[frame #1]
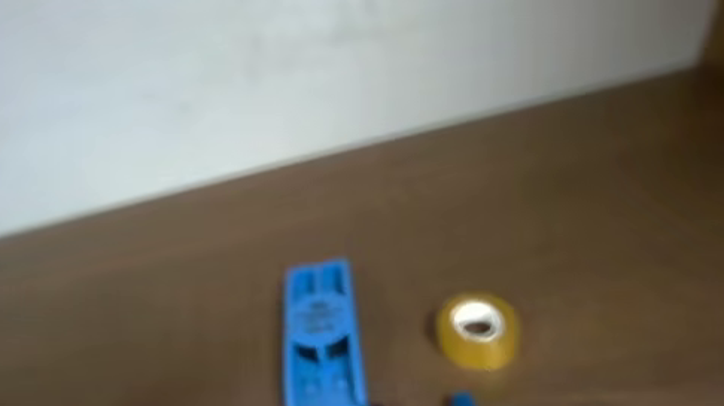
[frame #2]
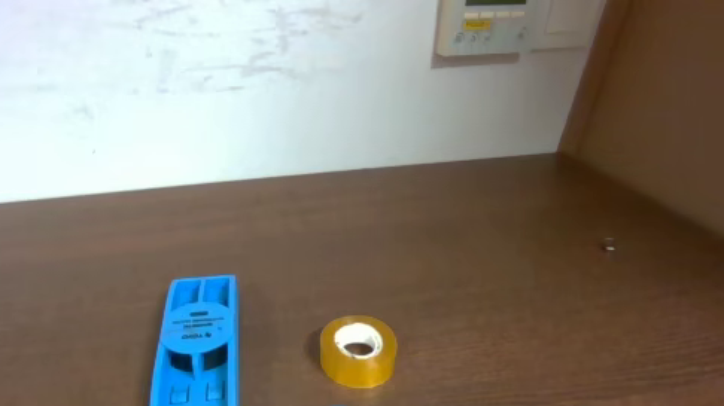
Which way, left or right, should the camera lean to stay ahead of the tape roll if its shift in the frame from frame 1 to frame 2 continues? Left.
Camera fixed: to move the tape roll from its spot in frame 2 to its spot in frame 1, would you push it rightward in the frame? Yes.
